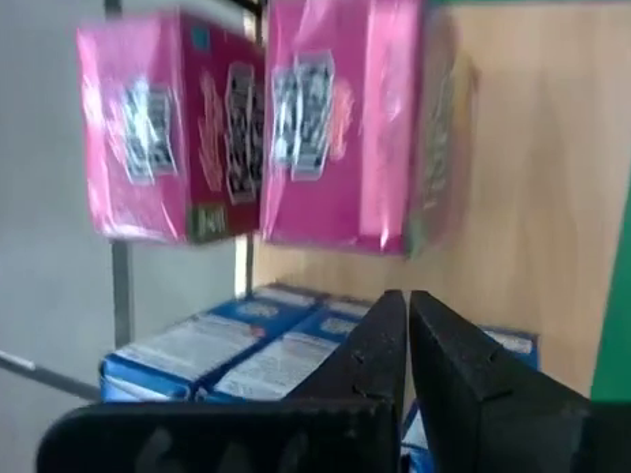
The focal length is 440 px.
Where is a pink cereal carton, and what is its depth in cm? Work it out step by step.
Location: (173, 75)
Edge pixels: (167, 12), (184, 241)
Apparent size = sqrt((184 - 167)^2 + (241 - 12)^2) = 230 px
True size: about 6.7 cm
Depth = focal length * true size / apparent size = 440 * 6.7 / 230 = 12.8 cm
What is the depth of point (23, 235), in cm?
165.6
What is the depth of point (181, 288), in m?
1.421
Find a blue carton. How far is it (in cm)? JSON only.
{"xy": [166, 364], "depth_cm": 15.7}
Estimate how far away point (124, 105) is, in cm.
13.4
